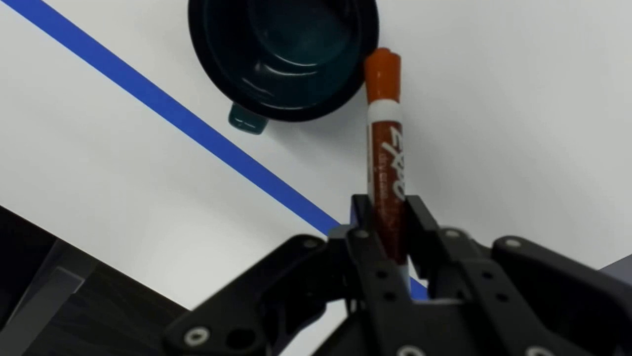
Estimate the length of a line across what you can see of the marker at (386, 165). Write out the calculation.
True span ≈ 1.6 cm
Opposite edges: (368, 167), (404, 165)
Span in pixels = sqrt((404 - 368)^2 + (167 - 165)^2) = 36 px
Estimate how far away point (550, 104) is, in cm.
29.2
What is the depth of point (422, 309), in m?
0.090
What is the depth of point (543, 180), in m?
0.331
